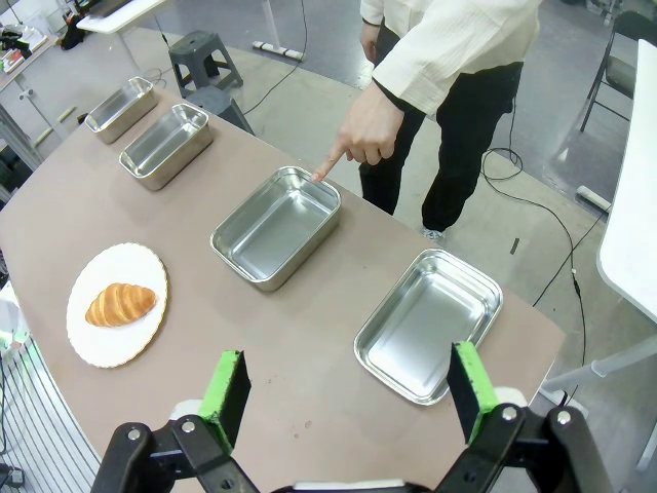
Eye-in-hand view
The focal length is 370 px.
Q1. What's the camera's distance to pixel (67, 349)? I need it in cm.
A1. 52.8 centimeters

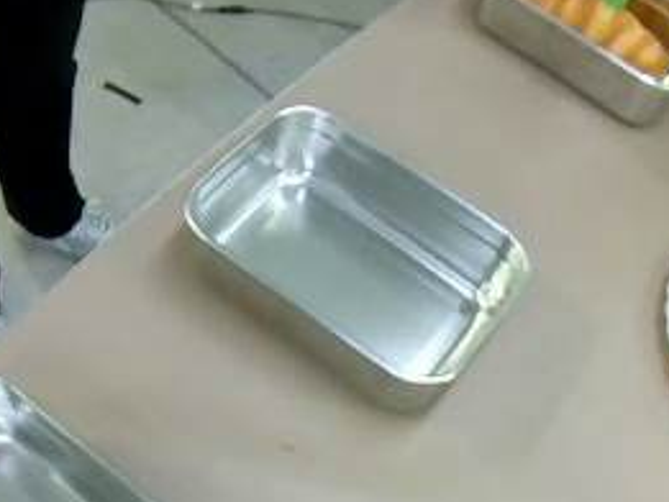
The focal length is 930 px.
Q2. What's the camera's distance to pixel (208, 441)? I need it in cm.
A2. 50.1 centimeters

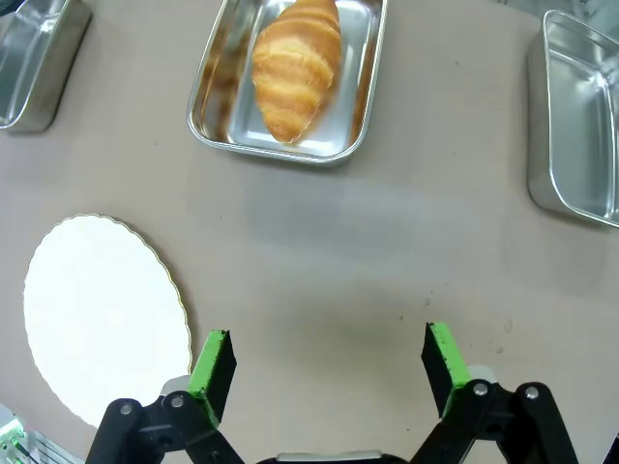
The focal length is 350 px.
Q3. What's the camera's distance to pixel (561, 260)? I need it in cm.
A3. 25.1 centimeters

